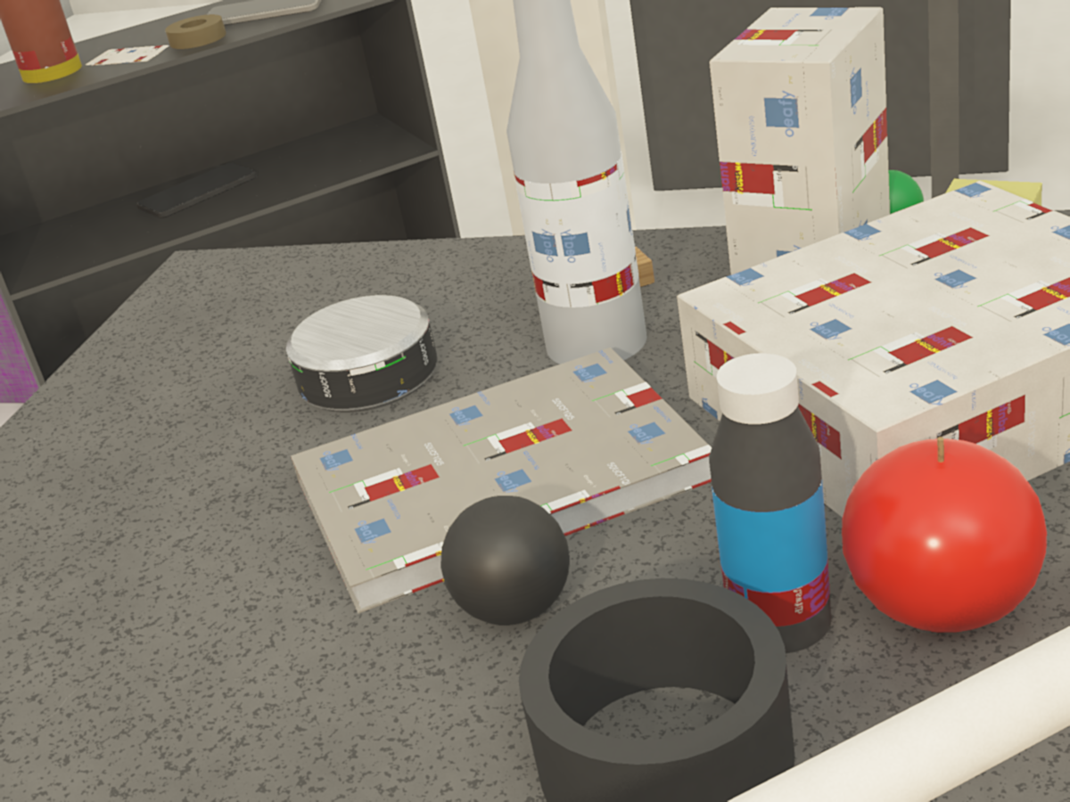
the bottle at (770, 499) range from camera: 20.8 in
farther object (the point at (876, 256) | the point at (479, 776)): the point at (876, 256)
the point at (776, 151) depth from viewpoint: 29.6 in
